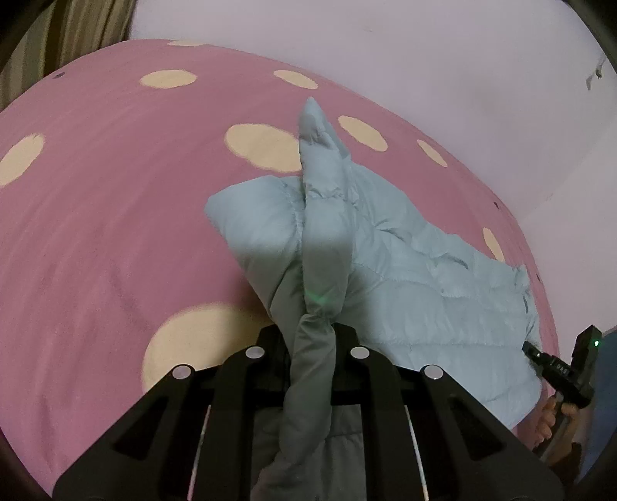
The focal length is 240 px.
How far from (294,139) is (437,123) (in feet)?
1.844

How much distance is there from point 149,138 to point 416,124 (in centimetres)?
69.2

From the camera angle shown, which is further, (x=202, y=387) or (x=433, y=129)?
(x=433, y=129)

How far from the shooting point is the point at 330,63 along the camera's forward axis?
49.2cm

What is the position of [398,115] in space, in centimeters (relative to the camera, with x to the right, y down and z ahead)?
(26.2, -39.6, 58.5)

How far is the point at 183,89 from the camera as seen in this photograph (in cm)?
25.8

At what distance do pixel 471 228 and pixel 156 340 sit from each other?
507mm

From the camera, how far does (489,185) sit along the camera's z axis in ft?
2.268

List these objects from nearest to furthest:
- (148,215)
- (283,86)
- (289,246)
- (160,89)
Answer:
(289,246), (148,215), (160,89), (283,86)

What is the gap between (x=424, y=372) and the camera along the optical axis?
62mm

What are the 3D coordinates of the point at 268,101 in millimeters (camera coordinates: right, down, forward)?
(-65, -233, 318)

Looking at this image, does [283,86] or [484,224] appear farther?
[484,224]

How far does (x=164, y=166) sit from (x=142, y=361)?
164mm

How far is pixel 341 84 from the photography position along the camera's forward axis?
1.769ft

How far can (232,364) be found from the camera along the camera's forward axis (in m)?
0.068

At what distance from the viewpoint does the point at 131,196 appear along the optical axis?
0.488 ft

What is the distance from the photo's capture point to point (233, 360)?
7.1cm

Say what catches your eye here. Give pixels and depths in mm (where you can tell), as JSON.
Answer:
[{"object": "pink spotted bed", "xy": [115, 231], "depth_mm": 130}, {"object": "pale blue quilted puffer jacket", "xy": [405, 270]}]
